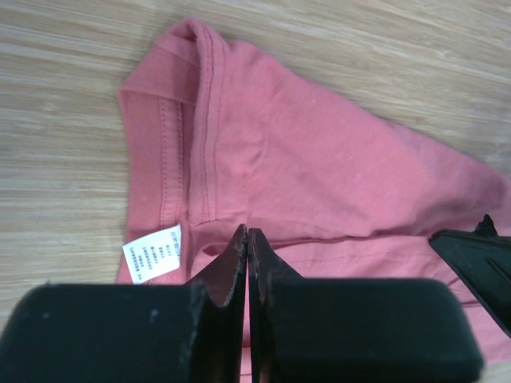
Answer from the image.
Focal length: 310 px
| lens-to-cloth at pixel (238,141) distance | 17 centimetres. |
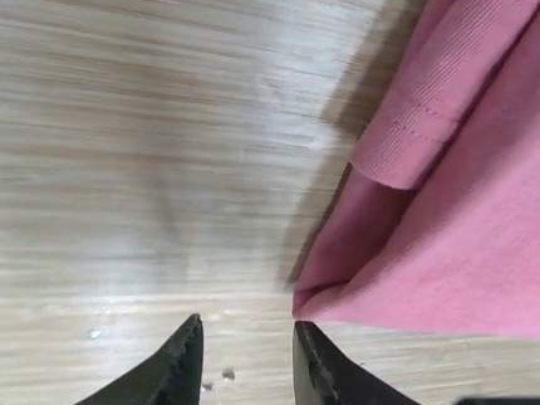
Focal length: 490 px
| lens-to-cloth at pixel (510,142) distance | 12 centimetres. |
